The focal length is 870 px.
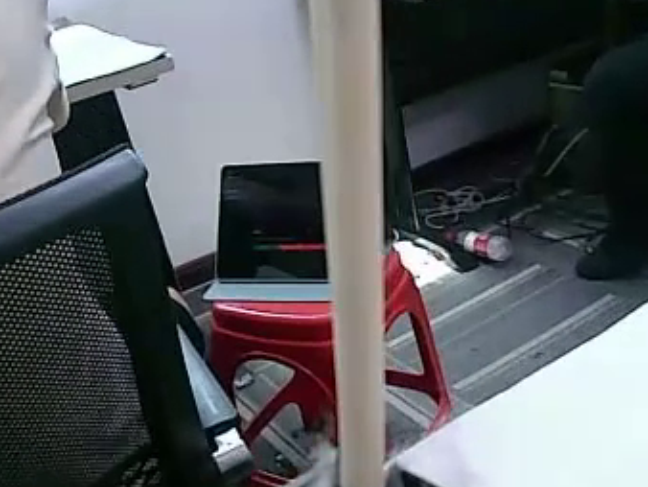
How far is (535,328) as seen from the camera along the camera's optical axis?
5.773 ft

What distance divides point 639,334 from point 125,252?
0.31 meters

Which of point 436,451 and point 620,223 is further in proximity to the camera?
point 620,223

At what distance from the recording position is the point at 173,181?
2.06 m

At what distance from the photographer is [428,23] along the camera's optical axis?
212.3cm

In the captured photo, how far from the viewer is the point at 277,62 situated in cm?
209.1

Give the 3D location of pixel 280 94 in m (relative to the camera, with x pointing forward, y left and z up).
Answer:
(2.130, 0.101, 0.354)

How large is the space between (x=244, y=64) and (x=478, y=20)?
0.60m

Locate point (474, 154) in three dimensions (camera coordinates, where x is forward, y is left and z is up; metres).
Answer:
(2.394, -0.414, 0.245)

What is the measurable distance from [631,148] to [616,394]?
139.2 centimetres

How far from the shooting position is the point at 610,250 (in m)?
1.86

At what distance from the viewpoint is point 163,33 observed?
1.93 meters

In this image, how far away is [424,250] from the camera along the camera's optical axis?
206.4 centimetres

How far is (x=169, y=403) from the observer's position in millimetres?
590

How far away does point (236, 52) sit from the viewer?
2.03 meters

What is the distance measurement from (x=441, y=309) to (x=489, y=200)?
0.44 m

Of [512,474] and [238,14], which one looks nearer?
[512,474]

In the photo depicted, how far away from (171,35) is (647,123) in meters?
1.01

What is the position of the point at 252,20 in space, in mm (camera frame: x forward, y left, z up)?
(2020, 159, 499)

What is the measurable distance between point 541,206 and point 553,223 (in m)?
0.09
